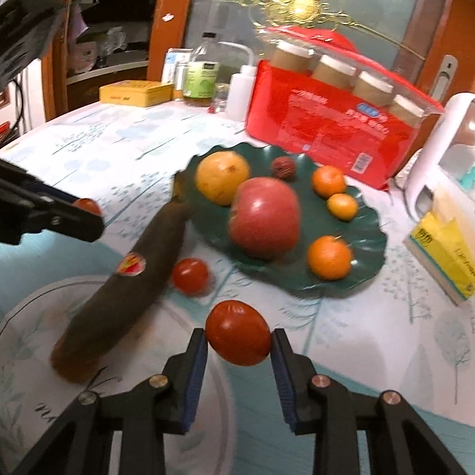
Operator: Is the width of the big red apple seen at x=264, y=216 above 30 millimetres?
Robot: yep
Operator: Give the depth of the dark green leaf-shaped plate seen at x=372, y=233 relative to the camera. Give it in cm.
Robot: around 25.3 centimetres
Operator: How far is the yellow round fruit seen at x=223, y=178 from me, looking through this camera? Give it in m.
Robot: around 0.213 metres
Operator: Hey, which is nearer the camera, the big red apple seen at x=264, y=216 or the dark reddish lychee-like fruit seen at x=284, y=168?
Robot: the big red apple
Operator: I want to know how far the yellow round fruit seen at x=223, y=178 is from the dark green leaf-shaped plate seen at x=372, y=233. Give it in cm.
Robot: around 18.2 centimetres
